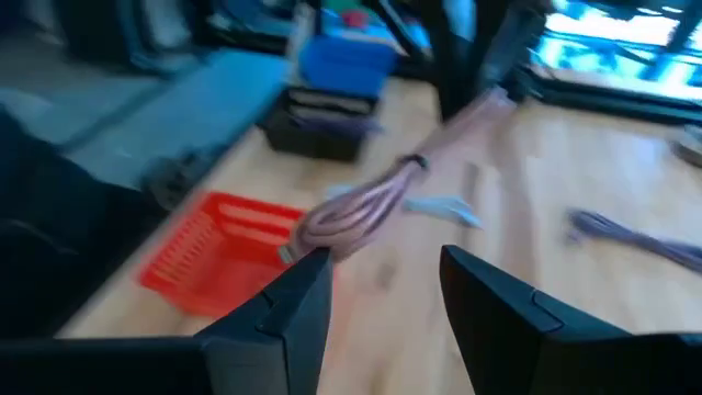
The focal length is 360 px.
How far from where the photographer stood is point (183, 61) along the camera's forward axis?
8.447 ft

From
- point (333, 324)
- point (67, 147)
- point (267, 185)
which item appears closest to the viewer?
point (333, 324)

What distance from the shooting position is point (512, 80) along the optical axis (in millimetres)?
623

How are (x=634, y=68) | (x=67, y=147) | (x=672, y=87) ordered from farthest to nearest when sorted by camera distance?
(x=634, y=68) → (x=67, y=147) → (x=672, y=87)

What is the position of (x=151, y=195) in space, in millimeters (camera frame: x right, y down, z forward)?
(-217, -4, 375)

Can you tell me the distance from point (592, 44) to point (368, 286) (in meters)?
3.264

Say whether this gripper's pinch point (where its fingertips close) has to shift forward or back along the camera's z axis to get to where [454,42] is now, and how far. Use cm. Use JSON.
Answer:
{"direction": "forward", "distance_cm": 7.1}

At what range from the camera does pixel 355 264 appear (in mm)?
371

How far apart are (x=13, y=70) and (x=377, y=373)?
10.720 ft

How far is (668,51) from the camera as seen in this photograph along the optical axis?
2.279 meters

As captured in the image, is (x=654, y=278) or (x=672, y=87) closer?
(x=654, y=278)

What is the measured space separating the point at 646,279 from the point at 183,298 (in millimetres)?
455

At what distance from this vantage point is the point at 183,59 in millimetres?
2604

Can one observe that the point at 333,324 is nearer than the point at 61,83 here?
Yes

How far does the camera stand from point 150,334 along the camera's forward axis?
0.306 metres

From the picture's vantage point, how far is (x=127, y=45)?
2.381 metres

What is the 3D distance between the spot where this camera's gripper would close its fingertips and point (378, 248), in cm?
28.0

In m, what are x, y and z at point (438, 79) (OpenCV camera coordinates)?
(0.044, -0.065, 0.191)

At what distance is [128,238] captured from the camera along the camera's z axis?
1.234 ft

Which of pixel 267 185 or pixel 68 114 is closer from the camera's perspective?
pixel 267 185

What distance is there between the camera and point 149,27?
255.6 cm

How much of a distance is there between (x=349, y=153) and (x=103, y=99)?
2.377m

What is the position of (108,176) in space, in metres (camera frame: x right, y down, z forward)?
(-1.186, -0.112, 1.680)

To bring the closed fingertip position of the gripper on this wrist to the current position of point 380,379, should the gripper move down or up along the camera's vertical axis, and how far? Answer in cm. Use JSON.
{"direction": "down", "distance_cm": 12.8}

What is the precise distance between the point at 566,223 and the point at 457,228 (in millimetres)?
136

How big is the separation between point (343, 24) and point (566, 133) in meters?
0.451

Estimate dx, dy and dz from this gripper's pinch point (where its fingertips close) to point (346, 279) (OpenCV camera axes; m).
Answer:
(-0.022, 0.061, 0.249)
